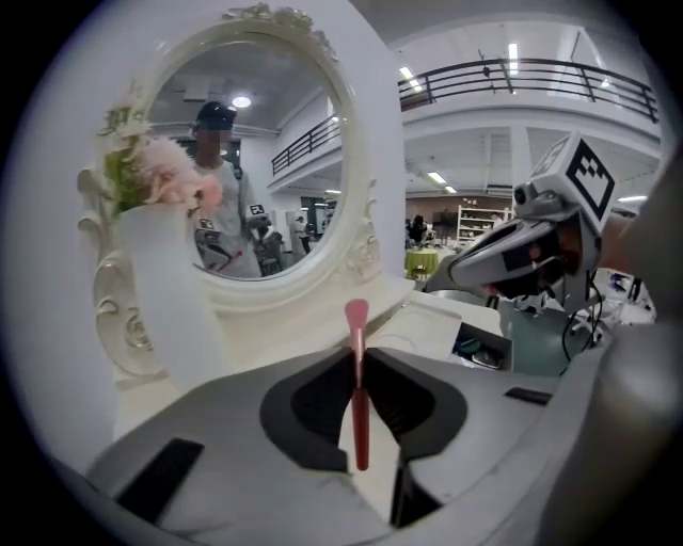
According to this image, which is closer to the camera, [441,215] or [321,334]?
[321,334]

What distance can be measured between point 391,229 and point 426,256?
241.0 cm

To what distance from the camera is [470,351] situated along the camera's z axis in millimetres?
265

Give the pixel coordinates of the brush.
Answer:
(358,383)

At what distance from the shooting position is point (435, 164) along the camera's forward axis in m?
3.062

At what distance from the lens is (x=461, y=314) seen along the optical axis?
446mm

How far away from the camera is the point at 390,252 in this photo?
2.013ft

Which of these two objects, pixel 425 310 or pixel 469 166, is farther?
pixel 469 166

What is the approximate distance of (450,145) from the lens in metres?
2.054

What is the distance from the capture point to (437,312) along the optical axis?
0.349 meters

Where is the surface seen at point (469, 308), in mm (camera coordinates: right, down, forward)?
(406, 136, 466)

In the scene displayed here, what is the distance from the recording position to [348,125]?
1.155ft

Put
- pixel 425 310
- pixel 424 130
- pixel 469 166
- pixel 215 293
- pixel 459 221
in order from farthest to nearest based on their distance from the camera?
pixel 459 221 → pixel 469 166 → pixel 424 130 → pixel 425 310 → pixel 215 293

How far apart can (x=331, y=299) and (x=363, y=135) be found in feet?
1.494

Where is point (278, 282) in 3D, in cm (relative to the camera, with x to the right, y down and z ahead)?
(-13.7, 2.6, 29.2)

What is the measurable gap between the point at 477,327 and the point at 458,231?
4881 mm

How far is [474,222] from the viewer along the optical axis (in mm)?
3923

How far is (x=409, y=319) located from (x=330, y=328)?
0.177 m
